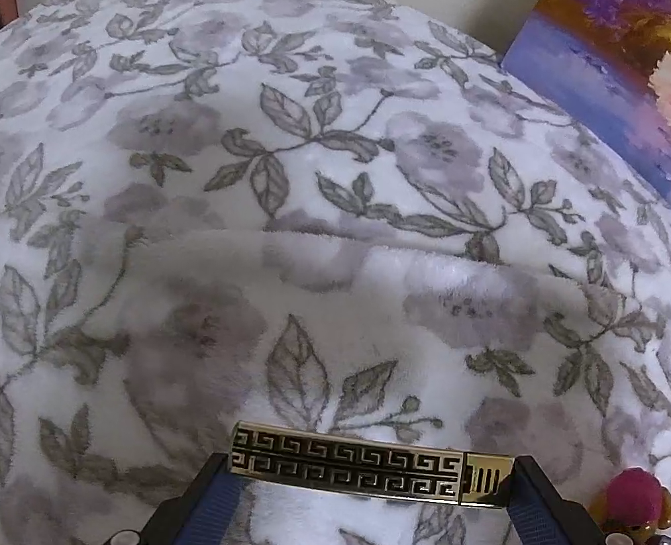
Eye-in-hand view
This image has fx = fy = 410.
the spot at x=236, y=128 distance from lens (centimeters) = 22.7
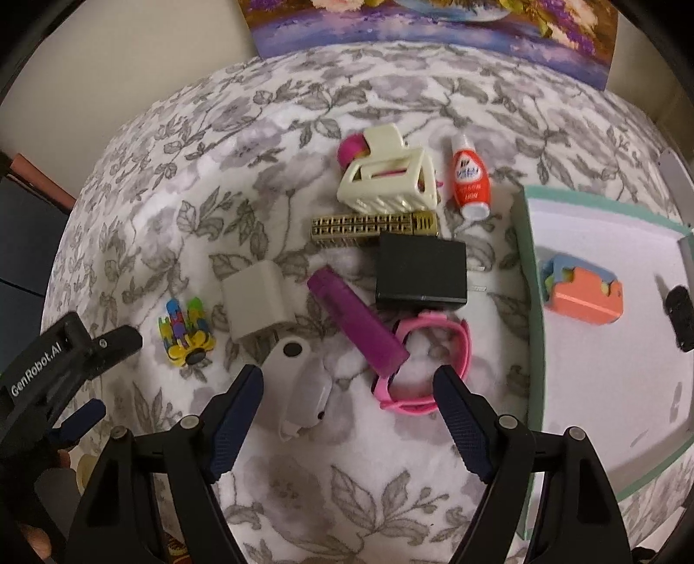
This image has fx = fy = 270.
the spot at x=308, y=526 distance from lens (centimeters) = 13.5
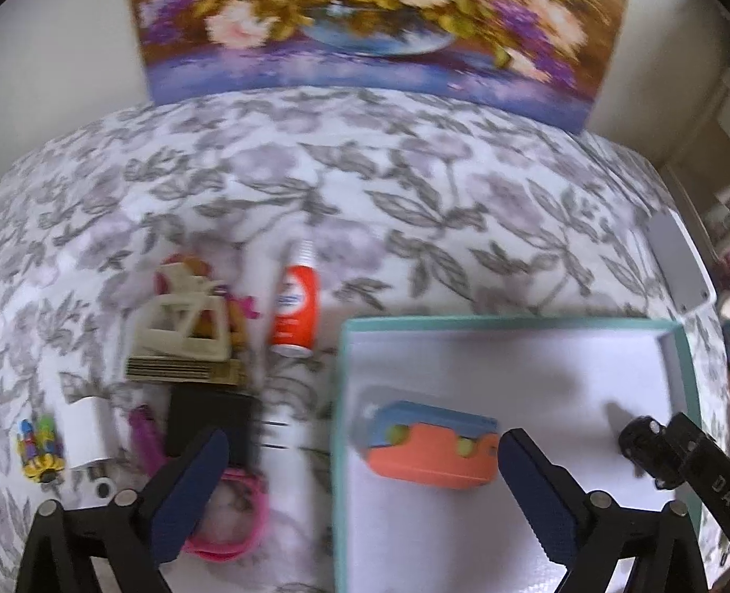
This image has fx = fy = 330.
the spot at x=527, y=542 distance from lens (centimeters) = 13.7
